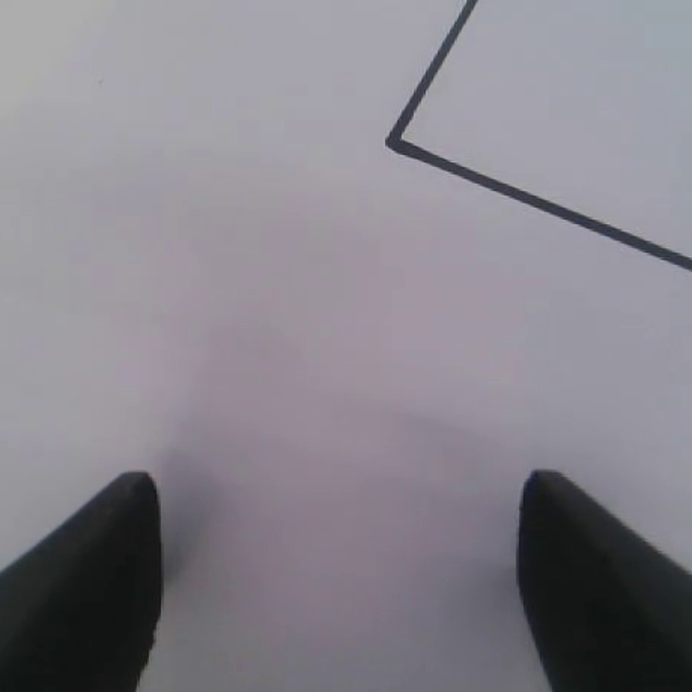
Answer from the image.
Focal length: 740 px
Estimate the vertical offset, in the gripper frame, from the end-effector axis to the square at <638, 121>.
5.6 cm up.

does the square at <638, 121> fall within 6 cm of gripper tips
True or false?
False.

